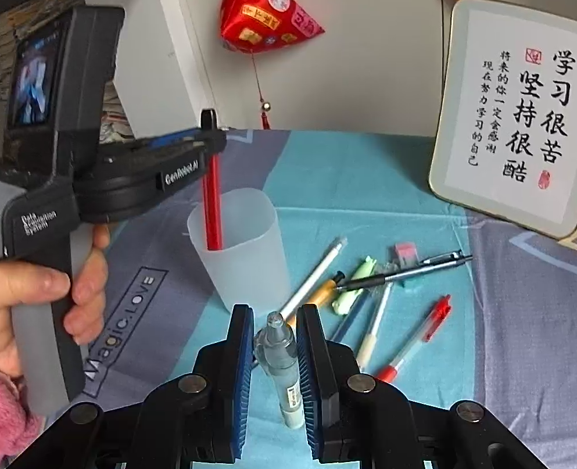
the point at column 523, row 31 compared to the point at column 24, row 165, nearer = the point at column 24, row 165
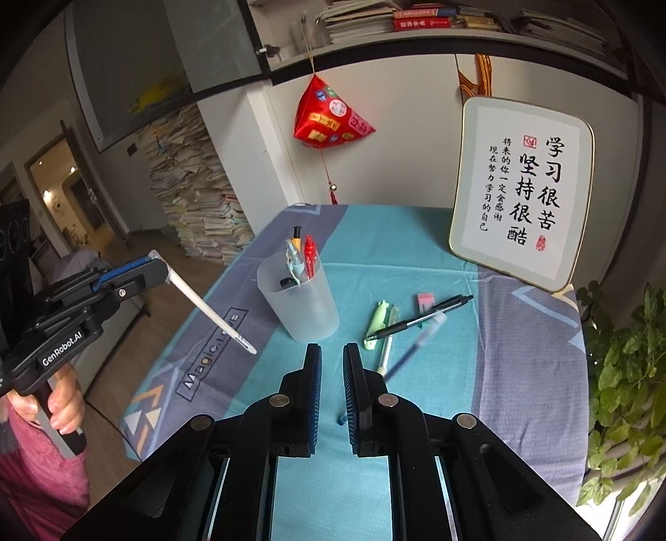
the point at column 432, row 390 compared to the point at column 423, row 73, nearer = the point at column 432, row 390
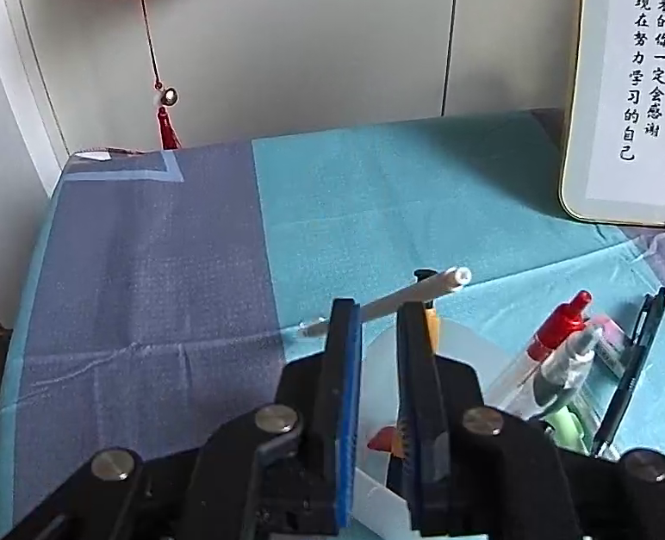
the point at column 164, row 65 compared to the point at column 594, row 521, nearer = the point at column 594, row 521
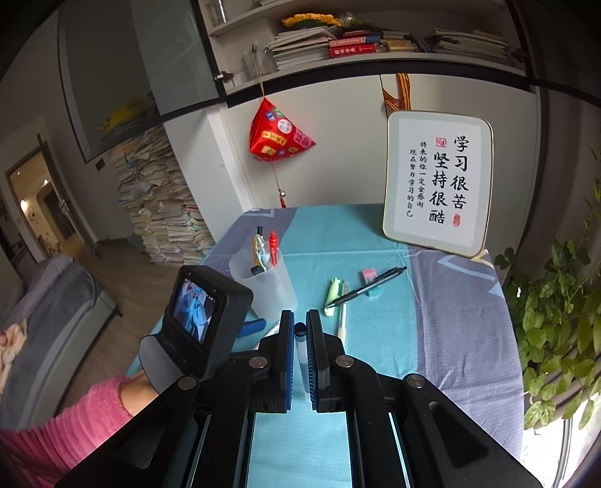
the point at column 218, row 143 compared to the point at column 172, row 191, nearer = the point at column 218, row 143
